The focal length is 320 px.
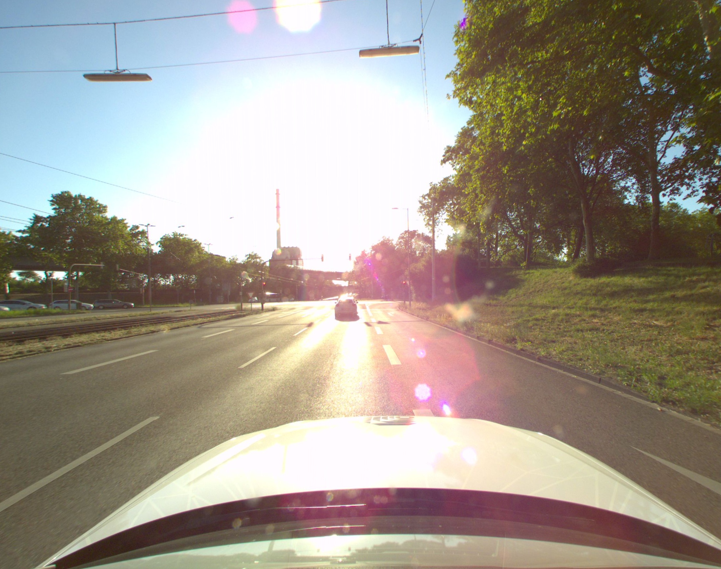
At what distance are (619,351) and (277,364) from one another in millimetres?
7812

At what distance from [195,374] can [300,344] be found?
4096mm

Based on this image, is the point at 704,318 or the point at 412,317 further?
the point at 412,317

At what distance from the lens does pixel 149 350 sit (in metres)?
10.1

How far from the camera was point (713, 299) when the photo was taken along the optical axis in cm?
884

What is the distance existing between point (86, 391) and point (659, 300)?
1580cm

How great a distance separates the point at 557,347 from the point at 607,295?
7814 millimetres

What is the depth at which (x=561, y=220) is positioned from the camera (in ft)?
158

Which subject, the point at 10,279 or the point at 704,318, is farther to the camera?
the point at 10,279

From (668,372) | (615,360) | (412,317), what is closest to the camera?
(668,372)

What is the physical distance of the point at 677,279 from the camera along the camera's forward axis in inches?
473

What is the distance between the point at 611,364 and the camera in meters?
6.01

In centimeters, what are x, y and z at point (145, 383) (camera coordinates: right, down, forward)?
(-387, 178, 603)

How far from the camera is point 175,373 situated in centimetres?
686

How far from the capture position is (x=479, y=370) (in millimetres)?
6307

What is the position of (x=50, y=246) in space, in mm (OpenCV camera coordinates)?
(-44434, -5354, 49682)

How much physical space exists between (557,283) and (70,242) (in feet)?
210

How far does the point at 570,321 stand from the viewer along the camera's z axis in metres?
11.2

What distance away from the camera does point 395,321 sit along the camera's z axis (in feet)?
62.9

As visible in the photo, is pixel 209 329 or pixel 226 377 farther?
pixel 209 329

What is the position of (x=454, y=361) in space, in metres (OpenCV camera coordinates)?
(2.25, 1.79, 7.33)

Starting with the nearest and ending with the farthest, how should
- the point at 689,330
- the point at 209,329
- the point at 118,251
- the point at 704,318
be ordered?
the point at 689,330
the point at 704,318
the point at 209,329
the point at 118,251

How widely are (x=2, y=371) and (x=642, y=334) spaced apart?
15547mm
